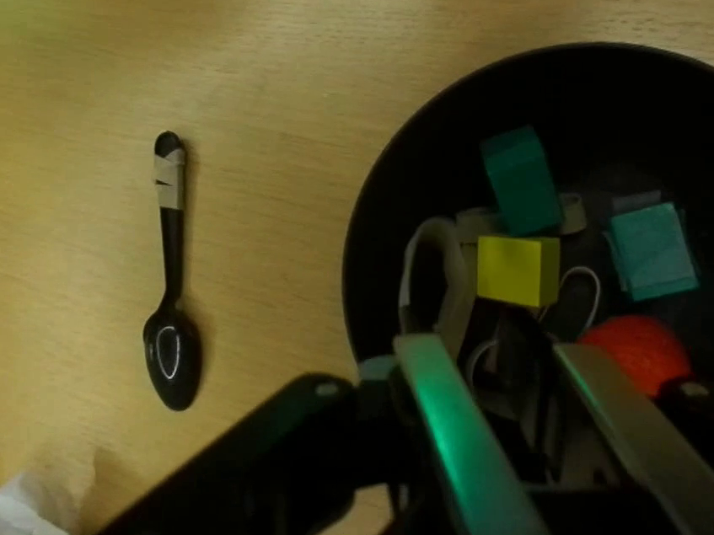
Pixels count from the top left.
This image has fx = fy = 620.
(1) Tell me the distance between the camera and the yellow cube-like block at 518,270.
[A] 12.3 cm
[B] 26.1 cm
Solution: B
(2) Which of these is closer to the viewer: the pale wooden counter at 284,82 or point 59,43?
[A] point 59,43
[B] the pale wooden counter at 284,82
Solution: B
(3) How far away does point 689,63 sit from the point where this was shot?
[A] 32.7 cm
[B] 20.7 cm
Solution: B
(4) How far away does point 352,312 sit from the point where this was shot?
[A] 7.3 cm
[B] 44.7 cm
[C] 13.4 cm
[D] 24.5 cm
Solution: D
